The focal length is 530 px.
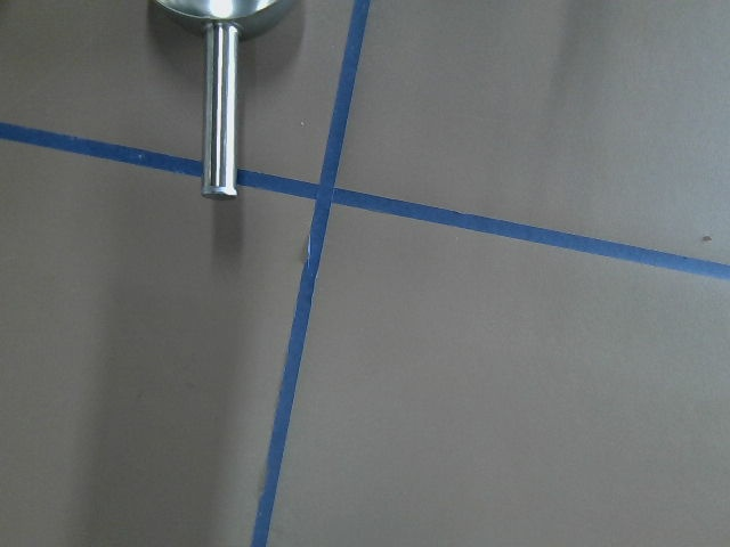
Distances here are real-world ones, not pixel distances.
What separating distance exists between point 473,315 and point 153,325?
0.207 metres

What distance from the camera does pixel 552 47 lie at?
13.53 inches

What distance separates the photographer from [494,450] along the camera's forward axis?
35.3 centimetres

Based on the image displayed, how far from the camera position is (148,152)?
1.085ft

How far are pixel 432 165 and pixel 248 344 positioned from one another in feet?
0.547

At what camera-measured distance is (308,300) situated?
0.341 m

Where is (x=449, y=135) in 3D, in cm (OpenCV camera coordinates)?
(5.4, -8.9, 34.2)

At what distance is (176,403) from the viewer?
13.35 inches

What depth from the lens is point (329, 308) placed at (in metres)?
0.342

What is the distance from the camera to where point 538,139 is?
0.346m

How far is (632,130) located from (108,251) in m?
0.349

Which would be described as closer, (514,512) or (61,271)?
(61,271)

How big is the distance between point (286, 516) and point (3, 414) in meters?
0.192

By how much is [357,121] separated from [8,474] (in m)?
0.317

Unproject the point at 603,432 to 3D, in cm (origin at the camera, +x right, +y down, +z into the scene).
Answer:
(16.1, 10.9, 35.7)

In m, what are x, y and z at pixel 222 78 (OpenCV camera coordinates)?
(-0.077, -0.105, 0.284)

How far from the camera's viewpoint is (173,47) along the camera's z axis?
1.080ft

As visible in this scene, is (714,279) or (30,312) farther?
(714,279)

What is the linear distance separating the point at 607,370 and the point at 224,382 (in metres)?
0.255

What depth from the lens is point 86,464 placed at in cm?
33.7
